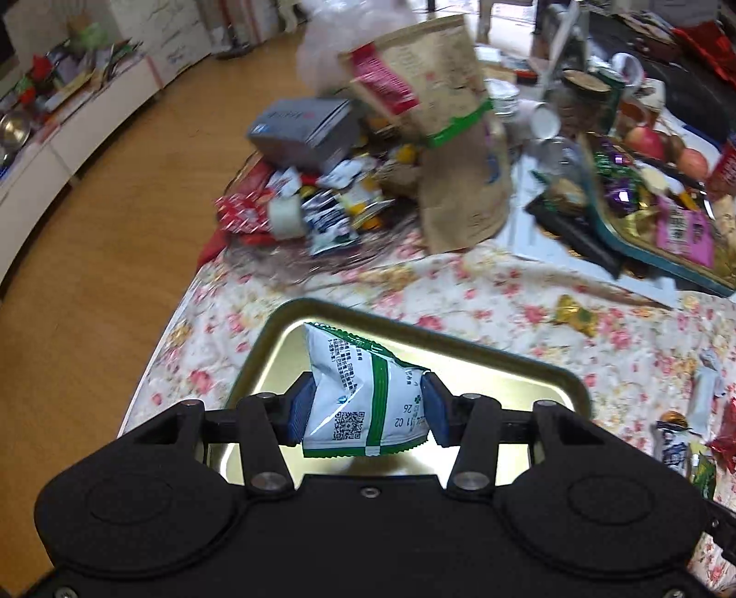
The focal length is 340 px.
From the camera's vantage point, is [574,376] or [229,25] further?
[229,25]

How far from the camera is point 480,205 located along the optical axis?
325 millimetres

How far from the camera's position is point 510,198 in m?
0.36

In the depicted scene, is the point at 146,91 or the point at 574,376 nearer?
the point at 574,376

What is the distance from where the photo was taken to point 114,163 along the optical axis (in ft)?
3.72

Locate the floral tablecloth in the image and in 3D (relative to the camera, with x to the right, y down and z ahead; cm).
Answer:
(460,294), at (8.8, -0.5, 33.5)

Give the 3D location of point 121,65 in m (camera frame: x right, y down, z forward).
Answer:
(-1.283, -1.204, 1.084)

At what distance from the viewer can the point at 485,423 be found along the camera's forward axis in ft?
0.27

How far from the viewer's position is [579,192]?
335 millimetres

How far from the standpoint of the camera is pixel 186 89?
4.666 ft

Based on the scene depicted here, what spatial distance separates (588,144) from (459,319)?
0.946ft

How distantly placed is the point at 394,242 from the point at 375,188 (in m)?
0.07

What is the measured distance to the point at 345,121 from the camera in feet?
1.16

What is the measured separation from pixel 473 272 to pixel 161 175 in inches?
45.77

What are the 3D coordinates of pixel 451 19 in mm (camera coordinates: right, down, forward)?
(82, -288, 259)

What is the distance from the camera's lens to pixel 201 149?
40.98 inches

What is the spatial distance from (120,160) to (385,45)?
1.49m

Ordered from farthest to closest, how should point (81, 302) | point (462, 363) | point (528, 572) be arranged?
point (81, 302)
point (462, 363)
point (528, 572)

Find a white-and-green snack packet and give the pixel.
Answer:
[363, 400]

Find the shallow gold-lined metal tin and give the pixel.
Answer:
[571, 391]
